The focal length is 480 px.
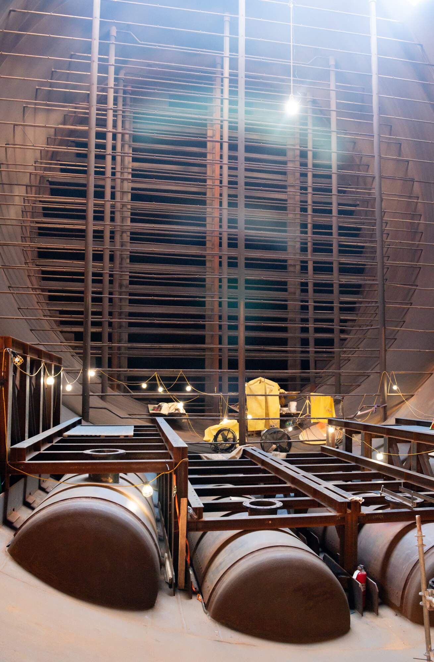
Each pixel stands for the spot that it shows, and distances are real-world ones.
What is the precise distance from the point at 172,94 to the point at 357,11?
601 cm

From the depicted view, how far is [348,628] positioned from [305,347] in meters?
10.7

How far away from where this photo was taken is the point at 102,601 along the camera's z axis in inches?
123

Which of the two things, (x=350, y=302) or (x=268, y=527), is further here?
(x=350, y=302)

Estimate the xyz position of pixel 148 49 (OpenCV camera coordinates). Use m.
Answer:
(-2.08, -8.60, 14.72)

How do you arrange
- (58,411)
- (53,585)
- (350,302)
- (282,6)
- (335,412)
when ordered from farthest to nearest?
(350,302), (282,6), (335,412), (58,411), (53,585)

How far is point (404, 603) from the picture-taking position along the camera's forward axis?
3555 mm

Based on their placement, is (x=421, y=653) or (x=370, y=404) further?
(x=370, y=404)

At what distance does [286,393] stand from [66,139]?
975 centimetres

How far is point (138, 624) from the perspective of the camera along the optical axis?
3018 mm

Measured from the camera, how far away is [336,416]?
37.4 ft

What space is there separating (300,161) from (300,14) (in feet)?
13.5

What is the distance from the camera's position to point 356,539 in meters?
3.71

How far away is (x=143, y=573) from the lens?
10.7 feet

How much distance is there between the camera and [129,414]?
1134 cm

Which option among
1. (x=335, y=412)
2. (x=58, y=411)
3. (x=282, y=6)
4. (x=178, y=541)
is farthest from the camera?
(x=282, y=6)

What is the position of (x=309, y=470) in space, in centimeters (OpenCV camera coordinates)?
(107, 162, 557)

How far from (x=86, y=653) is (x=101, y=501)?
42.0 inches

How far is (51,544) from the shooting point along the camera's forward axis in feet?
10.3

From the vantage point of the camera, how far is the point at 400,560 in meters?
3.74

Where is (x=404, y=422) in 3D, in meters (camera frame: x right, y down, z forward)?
(2.72, 1.32, 7.00)

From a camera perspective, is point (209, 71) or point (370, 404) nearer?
point (370, 404)

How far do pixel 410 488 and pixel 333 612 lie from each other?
2.39 m
